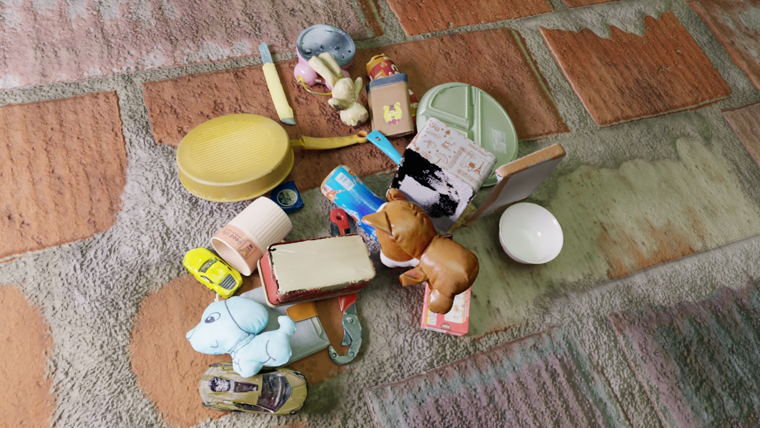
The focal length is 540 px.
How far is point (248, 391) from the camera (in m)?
0.768
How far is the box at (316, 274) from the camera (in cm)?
84.8
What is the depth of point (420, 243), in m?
0.804
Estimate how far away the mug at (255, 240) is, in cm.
88.8
